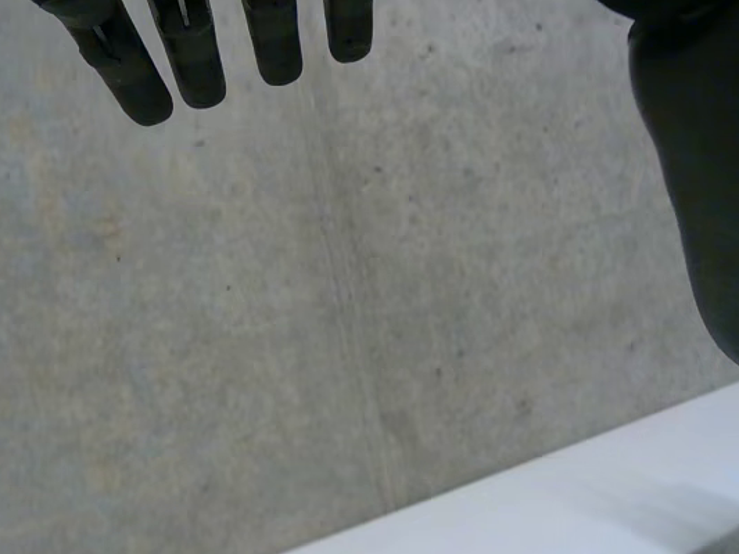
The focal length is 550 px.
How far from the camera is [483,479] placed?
28.48 inches

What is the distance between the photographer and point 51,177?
57.9cm

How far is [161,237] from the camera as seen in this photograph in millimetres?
613

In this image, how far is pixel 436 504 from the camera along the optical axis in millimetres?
682

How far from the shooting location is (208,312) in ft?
2.055

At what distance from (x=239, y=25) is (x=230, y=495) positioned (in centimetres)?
55.4

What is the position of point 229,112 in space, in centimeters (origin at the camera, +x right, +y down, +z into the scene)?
(-16.6, -19.6, 63.9)

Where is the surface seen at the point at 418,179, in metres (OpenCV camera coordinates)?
(0.064, -0.129, 0.713)

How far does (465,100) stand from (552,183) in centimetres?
17.4

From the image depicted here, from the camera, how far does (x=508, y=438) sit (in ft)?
2.432

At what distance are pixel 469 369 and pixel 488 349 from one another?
38mm

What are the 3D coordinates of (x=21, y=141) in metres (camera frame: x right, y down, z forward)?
(-0.372, -0.144, 0.570)

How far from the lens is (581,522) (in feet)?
1.928

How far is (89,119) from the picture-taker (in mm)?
592

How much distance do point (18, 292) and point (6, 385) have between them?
97mm

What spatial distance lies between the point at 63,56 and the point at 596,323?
30.11 inches

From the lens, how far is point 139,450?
1.967 ft

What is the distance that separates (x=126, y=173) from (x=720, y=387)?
35.92 inches
